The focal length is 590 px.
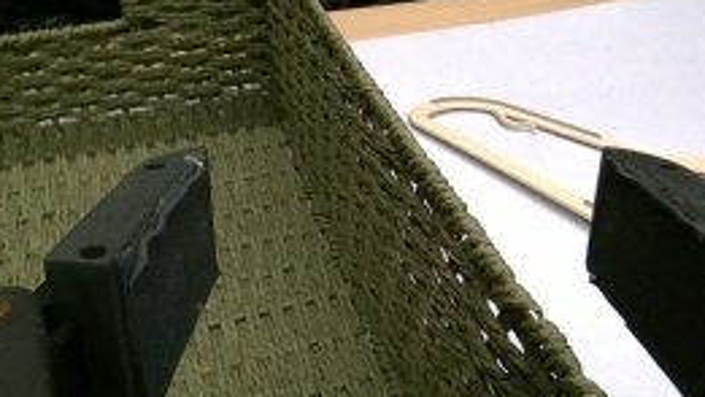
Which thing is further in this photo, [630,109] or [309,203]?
[630,109]

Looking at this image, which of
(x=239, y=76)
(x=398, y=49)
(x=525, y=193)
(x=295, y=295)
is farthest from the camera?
(x=398, y=49)

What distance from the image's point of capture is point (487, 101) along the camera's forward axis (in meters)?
0.431

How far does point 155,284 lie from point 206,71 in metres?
0.332

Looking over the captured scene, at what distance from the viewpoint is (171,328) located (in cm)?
8.7

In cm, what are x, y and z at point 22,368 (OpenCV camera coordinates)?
(-3.4, 1.8, 6.2)

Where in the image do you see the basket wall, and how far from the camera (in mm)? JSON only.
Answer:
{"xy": [430, 257], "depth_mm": 191}

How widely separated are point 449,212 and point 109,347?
0.117 metres

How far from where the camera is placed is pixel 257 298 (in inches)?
11.27

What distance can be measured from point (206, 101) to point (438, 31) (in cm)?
22.3

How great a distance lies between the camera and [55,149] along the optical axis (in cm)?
36.5

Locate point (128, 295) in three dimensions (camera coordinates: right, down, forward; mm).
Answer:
(-28, 12, 74)

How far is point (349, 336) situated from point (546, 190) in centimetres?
16.3

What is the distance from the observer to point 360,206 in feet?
0.838

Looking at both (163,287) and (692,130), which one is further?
(692,130)

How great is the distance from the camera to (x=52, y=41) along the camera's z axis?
0.348 m

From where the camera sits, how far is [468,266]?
6.57 inches

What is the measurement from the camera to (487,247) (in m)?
0.160
